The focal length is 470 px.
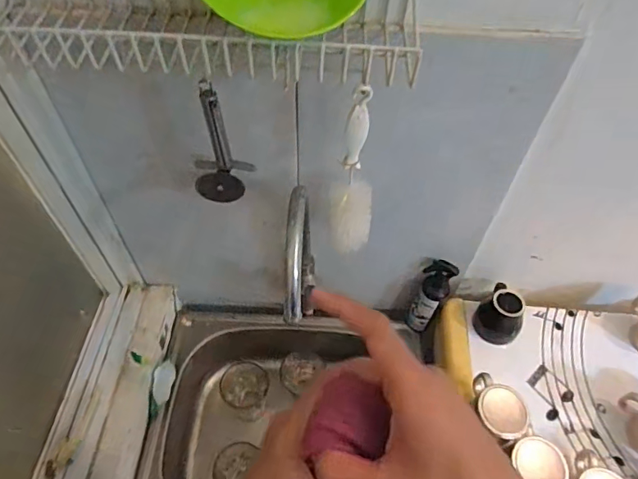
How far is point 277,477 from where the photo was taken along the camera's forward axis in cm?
29.9

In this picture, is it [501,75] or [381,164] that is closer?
[501,75]

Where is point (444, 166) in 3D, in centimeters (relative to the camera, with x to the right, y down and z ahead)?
(17.2, -10.0, 64.0)

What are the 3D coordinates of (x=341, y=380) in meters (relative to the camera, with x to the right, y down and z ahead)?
(0.015, 0.091, 0.302)

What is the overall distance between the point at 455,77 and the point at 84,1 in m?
0.407

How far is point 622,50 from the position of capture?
970mm

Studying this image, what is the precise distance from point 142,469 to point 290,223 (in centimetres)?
54.4

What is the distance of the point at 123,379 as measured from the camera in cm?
80.4

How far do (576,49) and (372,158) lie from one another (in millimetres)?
263

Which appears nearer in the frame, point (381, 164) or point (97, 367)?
point (381, 164)

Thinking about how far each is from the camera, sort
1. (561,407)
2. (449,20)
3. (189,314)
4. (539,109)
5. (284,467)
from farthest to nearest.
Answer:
(189,314)
(561,407)
(539,109)
(449,20)
(284,467)

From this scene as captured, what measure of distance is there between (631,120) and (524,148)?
49.5 cm

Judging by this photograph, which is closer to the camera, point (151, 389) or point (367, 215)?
point (367, 215)

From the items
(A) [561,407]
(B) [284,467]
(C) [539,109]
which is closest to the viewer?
(B) [284,467]

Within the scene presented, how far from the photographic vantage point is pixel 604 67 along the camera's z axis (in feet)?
3.178

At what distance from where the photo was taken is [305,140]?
604mm

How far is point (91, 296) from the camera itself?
0.771 m

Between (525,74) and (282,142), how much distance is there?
29.4cm

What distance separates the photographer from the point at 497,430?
636mm

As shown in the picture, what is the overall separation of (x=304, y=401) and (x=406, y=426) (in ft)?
0.268

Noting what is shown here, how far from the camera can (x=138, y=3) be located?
1.583 feet

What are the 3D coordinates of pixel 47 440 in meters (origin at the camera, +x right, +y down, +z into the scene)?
(-0.386, 0.286, 0.663)

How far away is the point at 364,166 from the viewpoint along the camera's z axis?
0.652 metres
